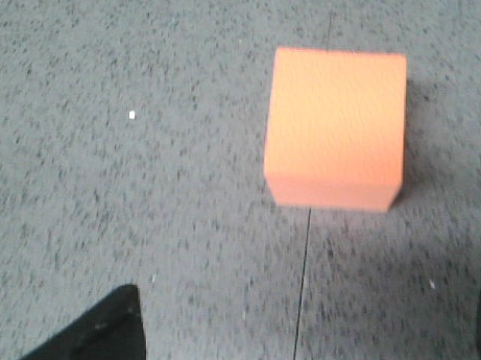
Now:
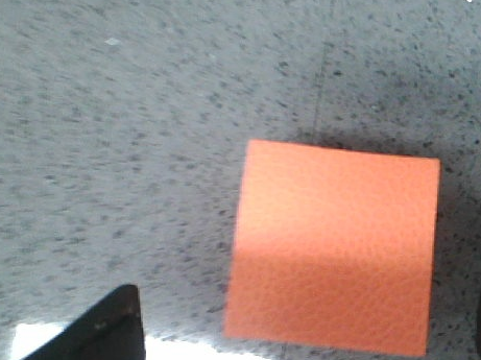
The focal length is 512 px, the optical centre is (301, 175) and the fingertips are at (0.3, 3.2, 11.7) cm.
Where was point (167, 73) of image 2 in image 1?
[215, 39]
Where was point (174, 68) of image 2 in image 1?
[220, 35]
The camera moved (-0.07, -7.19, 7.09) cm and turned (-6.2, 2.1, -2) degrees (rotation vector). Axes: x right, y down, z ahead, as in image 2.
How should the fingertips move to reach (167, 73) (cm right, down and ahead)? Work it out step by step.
Match in image 1: (215, 39)
Lens distortion: small
With the camera's turn undone = (215, 39) rotated by (6.2, -2.1, 2) degrees = (198, -27)
Parallax in y = -27 - 73 = -100 px
Pixels from centre = -27 - 175 = -202 px
Depth = (focal length * move down - pixels from centre * move ahead) / parallax = (512 * (-7.19) - (-202) * 7.09) / (-100) = (-3681.28 - (-1432.18)) / (-100) = -2249.1 / (-100) = 22.5 cm
Right of the camera = (x - centre x) * depth / focal length = (167 - 301) * 22.5 / 512 = -5.9 cm
Down from the camera = (y - centre y) * depth / focal length = (73 - 175) * 22.5 / 512 = -4.5 cm
Offset = (right, down, depth) - fingertips = (-5.9, -4.5, 22.5) - (0.3, 3.2, 11.7) = (-6.2, -7.7, 10.8) cm
Would closing now pinch that exact spot? no
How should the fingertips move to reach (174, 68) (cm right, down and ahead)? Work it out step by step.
Match in image 1: (220, 35)
Lens distortion: small
With the camera's turn undone = (220, 35) rotated by (6.2, -2.1, 2) degrees = (203, -31)
Parallax in y = -31 - 68 = -99 px
Pixels from centre = -31 - 175 = -206 px
Depth = (focal length * move down - pixels from centre * move ahead) / parallax = (512 * (-7.19) - (-206) * 7.09) / (-99) = (-3681.28 - (-1460.54)) / (-99) = -2220.74 / (-99) = 22.4 cm
Right of the camera = (x - centre x) * depth / focal length = (174 - 301) * 22.4 / 512 = -5.6 cm
Down from the camera = (y - centre y) * depth / focal length = (68 - 175) * 22.4 / 512 = -4.7 cm
Offset = (right, down, depth) - fingertips = (-5.6, -4.7, 22.4) - (0.3, 3.2, 11.7) = (-5.9, -7.9, 10.7) cm
Would closing now pinch that exact spot? no
